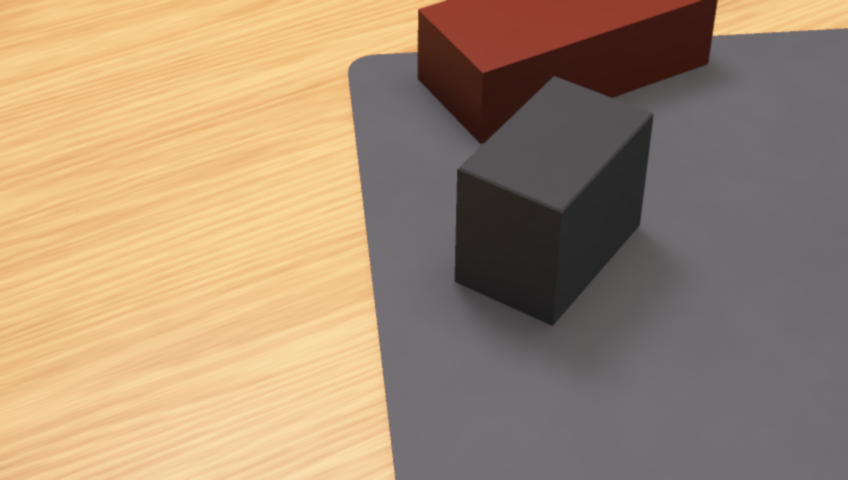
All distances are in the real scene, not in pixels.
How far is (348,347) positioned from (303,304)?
1.26 inches

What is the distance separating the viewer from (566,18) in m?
0.749

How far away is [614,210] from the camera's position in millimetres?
662

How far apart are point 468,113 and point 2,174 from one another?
217mm

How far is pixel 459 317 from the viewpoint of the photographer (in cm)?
65.6

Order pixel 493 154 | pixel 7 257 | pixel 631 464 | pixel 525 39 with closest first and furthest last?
pixel 631 464 < pixel 493 154 < pixel 7 257 < pixel 525 39

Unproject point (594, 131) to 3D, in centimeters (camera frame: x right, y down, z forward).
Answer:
(7.0, -4.4, 64.8)

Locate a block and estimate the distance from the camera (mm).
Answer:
(549, 40), 736 mm

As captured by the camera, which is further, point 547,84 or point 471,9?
point 471,9

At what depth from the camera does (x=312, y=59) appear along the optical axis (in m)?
0.798

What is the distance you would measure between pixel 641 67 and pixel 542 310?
17.4 cm

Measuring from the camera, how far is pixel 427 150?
739 mm

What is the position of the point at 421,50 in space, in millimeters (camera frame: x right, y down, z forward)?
(-1, -92, 767)

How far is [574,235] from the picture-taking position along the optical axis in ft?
2.073

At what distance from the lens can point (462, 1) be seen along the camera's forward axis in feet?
2.493

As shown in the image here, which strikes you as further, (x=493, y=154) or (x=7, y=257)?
(x=7, y=257)

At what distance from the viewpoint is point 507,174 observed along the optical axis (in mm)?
627

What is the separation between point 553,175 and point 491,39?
0.427ft
